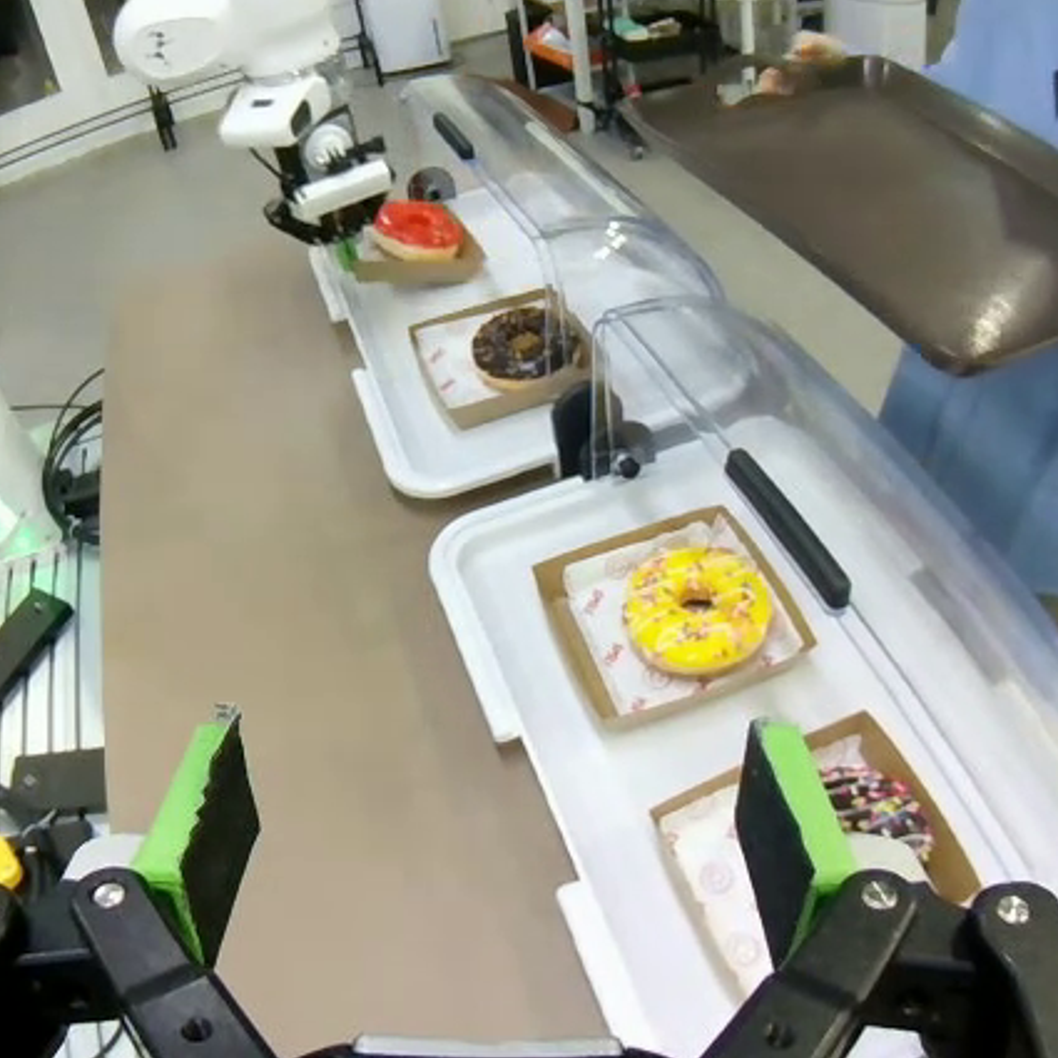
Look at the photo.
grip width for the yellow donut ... 93 mm.
